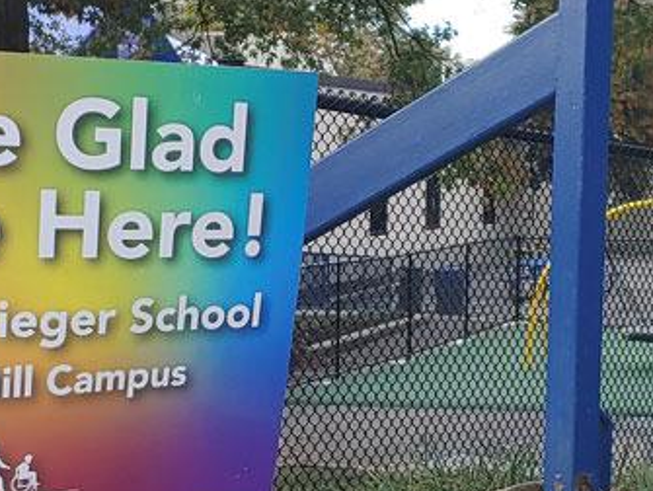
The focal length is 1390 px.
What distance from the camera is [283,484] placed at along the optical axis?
25.1 feet

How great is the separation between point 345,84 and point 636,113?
16.3 meters

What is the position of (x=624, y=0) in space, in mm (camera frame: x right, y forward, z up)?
(2621, 12454, 2157)

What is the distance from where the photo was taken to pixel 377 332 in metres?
7.58

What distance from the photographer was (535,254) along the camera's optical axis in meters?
7.65

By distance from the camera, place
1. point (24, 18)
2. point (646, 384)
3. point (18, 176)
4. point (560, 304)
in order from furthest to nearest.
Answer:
point (646, 384) → point (24, 18) → point (560, 304) → point (18, 176)

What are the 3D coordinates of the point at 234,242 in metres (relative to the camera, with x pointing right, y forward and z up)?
(-0.17, 2.55, 0.01)

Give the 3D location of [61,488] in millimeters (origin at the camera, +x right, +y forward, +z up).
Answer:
(-466, 2421, -427)

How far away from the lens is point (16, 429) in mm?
2384

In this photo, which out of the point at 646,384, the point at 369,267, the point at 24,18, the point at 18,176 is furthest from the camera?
the point at 646,384

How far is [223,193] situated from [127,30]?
763 cm

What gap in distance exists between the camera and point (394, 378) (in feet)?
29.9

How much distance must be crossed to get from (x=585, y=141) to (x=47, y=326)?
8.95ft

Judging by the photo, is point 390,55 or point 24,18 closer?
point 24,18

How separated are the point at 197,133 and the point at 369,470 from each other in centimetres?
506

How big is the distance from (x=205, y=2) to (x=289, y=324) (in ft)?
32.8

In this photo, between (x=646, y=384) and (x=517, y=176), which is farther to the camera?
(x=646, y=384)

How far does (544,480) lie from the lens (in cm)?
494

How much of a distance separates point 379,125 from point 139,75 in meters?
2.08

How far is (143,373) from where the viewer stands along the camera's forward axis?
2484mm

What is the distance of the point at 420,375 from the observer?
9.42 m

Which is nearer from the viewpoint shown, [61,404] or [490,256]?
[61,404]

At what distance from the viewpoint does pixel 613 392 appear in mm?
10930
